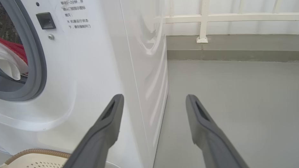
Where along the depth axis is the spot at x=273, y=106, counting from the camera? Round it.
68 cm
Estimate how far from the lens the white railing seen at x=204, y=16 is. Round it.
105 cm
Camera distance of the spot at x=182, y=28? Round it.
122 cm
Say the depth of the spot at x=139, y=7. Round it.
29 cm
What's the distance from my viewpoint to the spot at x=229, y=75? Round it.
90 cm
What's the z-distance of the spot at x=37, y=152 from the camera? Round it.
44 cm
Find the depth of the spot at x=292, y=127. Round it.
58 cm
